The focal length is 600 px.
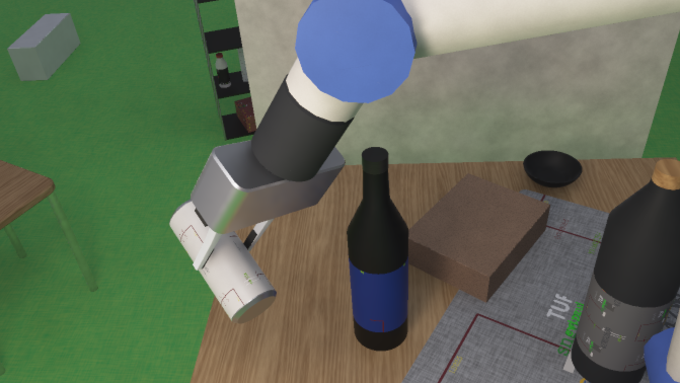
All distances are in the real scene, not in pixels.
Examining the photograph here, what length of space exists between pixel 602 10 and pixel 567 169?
776 millimetres

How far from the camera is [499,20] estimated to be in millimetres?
390

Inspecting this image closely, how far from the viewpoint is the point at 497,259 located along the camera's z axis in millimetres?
873

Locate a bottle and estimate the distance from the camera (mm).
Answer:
(378, 259), 720 mm

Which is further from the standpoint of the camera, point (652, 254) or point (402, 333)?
point (402, 333)

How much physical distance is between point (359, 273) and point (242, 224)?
257mm

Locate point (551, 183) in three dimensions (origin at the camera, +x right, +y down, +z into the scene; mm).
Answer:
(365, -13, 1050)

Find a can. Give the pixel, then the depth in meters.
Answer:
(225,267), 0.597 meters

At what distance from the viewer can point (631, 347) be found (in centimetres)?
70.5

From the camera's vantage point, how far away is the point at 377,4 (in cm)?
38.7

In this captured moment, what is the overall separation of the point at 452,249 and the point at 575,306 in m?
0.188

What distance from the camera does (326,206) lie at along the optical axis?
1082mm

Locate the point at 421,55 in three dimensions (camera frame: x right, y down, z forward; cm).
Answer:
(5.7, -9.6, 42.7)

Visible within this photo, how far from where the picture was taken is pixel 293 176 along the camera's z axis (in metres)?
0.507

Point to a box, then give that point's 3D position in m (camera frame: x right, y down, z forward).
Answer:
(476,235), at (0.206, 0.066, 0.916)

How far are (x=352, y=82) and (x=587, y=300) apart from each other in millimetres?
468

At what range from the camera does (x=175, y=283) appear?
81.89 inches

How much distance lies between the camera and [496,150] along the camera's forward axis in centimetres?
131.3
